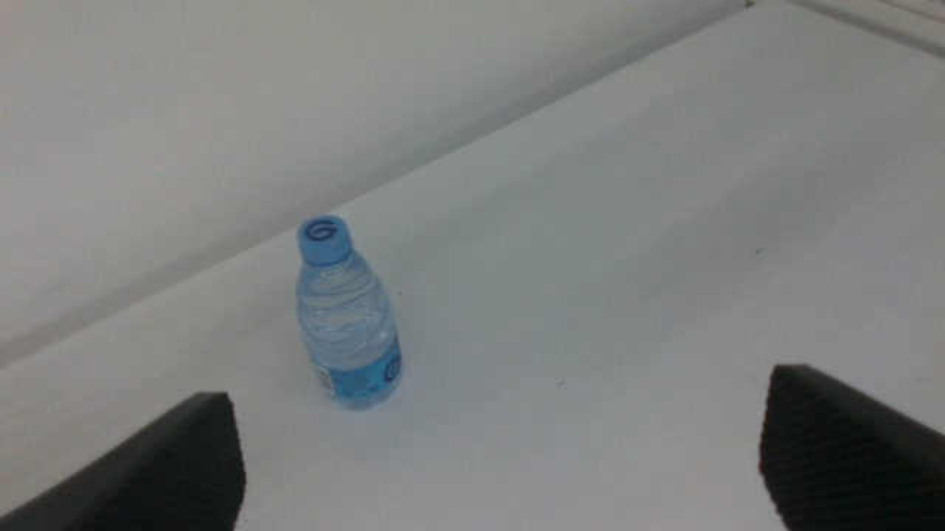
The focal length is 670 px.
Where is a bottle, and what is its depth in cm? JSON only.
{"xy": [346, 316], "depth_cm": 42.8}
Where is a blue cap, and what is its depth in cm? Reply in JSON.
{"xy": [322, 230], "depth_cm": 39.7}
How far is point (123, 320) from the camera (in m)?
0.566
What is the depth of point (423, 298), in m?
0.565
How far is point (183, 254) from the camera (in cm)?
64.4
